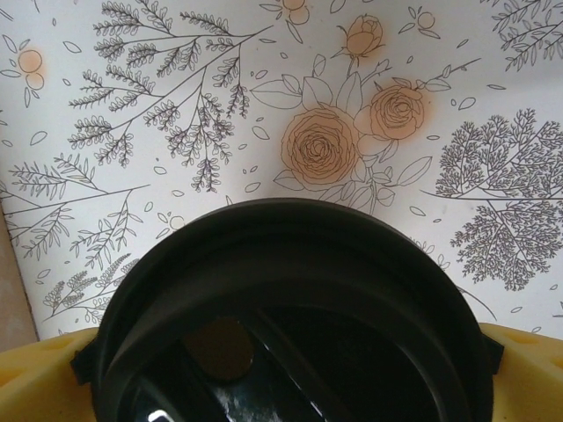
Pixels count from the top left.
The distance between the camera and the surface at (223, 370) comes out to 6.7 cm.
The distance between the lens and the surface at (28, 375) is 6.6 cm.
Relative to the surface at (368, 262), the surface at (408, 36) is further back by 9.5 cm.
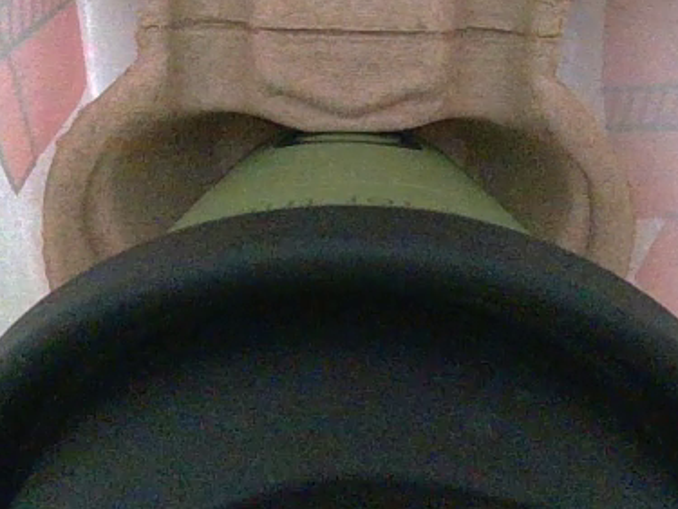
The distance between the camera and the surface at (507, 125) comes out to 11.3 cm.
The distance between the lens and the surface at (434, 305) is 5.7 cm.
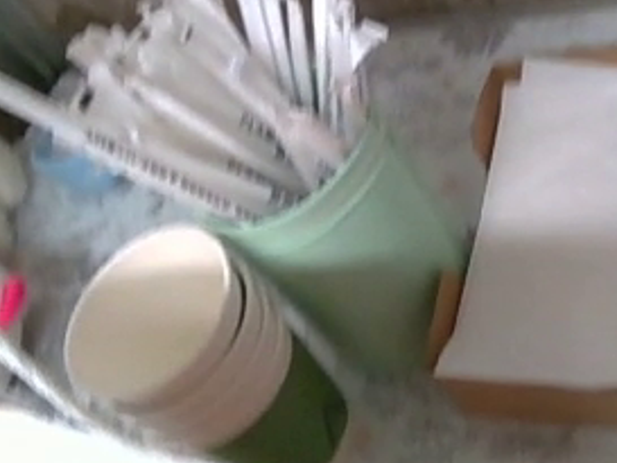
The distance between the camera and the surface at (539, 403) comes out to 43.3 cm.
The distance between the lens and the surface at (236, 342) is 40.3 cm.
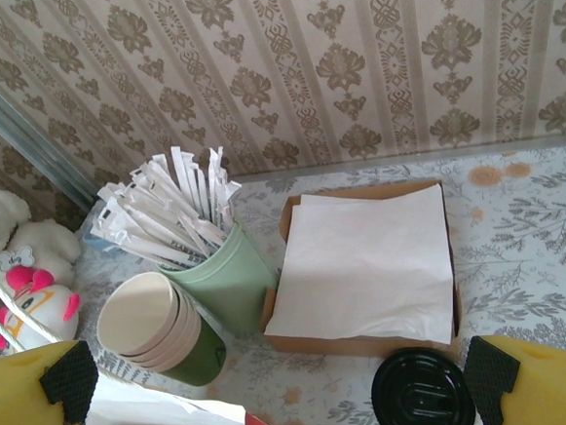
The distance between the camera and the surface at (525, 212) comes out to 47.1 cm.
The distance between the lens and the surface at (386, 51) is 50.1 cm.
